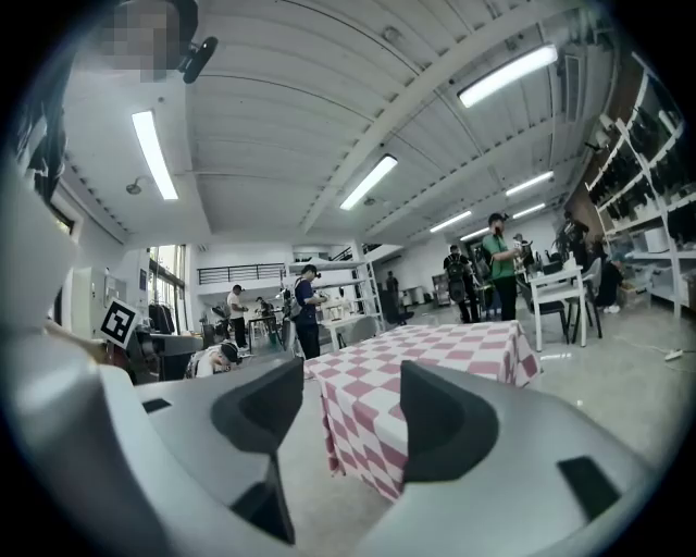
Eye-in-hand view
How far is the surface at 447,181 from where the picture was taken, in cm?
270.5 centimetres
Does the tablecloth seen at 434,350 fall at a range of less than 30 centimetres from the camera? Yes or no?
no
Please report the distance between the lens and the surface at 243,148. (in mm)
1420 millimetres
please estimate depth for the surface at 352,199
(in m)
2.434 metres
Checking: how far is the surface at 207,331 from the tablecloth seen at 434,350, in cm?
801.4 centimetres
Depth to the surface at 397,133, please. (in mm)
1675 millimetres
